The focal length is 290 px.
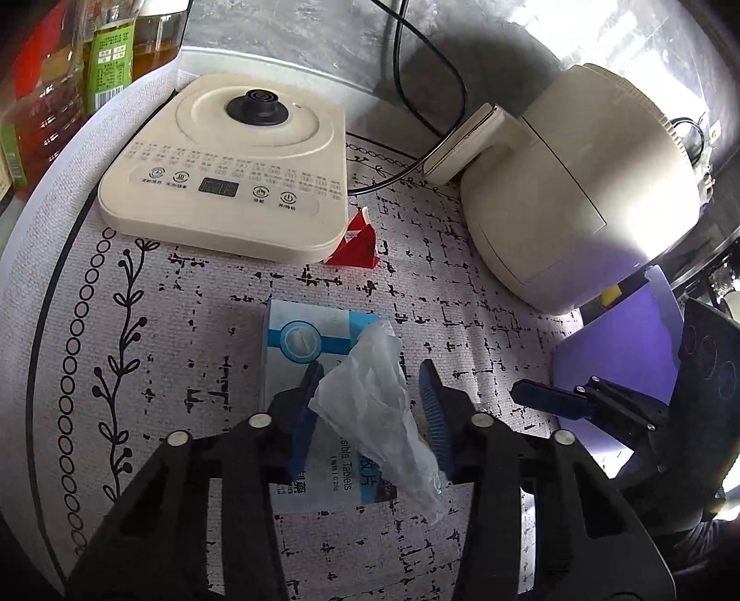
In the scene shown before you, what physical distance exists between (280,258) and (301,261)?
13 mm

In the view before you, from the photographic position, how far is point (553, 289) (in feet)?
0.840

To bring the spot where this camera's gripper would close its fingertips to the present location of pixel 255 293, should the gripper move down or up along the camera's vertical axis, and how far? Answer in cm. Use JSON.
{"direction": "up", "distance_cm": 3.6}

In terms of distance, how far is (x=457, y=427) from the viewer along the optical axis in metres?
0.078

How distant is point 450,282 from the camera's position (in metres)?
0.247

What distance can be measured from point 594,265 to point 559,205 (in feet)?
0.250

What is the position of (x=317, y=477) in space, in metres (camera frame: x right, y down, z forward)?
(-0.023, 0.079, 0.105)

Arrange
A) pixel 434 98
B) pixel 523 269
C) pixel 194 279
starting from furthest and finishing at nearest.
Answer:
pixel 434 98 > pixel 523 269 > pixel 194 279

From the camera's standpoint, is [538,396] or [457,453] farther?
[538,396]

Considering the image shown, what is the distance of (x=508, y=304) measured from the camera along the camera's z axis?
0.278 m

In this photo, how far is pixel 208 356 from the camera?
5.07 inches

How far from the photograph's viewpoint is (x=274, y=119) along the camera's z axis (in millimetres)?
196

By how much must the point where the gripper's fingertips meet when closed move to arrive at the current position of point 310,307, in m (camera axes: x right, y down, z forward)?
(-0.030, -0.029, 0.014)

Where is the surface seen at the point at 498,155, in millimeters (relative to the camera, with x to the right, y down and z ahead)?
(140, -153, 258)

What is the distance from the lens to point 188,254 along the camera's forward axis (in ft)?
0.482

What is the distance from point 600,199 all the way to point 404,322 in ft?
0.648

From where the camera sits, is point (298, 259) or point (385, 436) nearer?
point (385, 436)

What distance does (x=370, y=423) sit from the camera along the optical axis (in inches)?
3.64

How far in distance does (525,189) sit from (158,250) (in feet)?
0.968

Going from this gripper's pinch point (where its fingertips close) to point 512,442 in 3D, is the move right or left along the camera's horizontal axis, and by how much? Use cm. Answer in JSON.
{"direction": "right", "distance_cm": 4.1}

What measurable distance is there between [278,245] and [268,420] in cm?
9.8

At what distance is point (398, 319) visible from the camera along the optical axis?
200mm

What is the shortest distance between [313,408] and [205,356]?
0.076 metres

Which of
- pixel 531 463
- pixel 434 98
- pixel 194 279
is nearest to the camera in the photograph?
pixel 531 463

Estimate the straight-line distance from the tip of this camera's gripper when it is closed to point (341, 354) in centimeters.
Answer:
1.8

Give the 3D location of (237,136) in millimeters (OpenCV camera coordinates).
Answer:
(-98, -119, 172)
